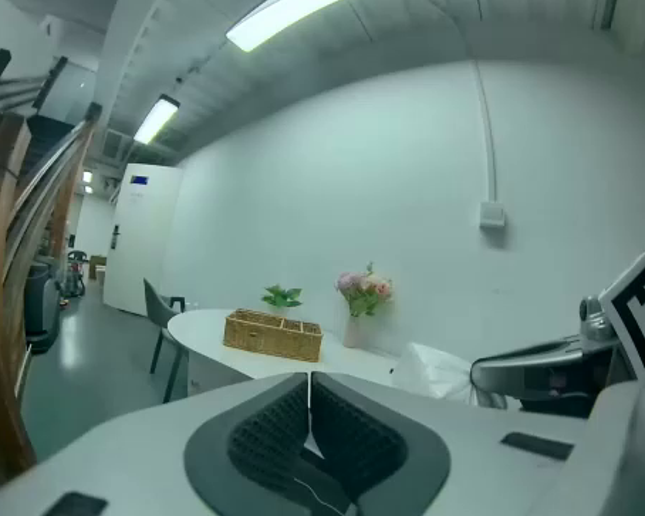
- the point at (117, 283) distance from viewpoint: 2.214 meters.
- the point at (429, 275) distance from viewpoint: 0.809 meters.
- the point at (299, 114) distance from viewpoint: 1.394 meters.
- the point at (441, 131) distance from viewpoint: 0.862 meters.
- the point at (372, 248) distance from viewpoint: 0.953 meters.
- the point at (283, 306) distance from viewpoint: 0.854 meters.
